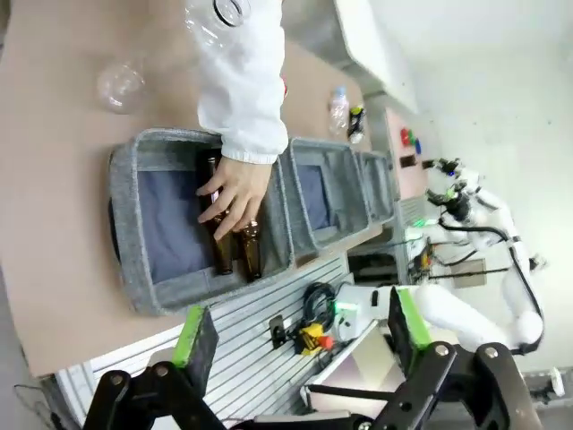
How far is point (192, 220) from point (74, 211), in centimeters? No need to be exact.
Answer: about 19cm
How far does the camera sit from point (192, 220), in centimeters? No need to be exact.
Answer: about 48cm
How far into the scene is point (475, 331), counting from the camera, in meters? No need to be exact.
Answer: about 0.84m
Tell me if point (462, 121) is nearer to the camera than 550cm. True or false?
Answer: true
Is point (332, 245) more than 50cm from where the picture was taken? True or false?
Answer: true
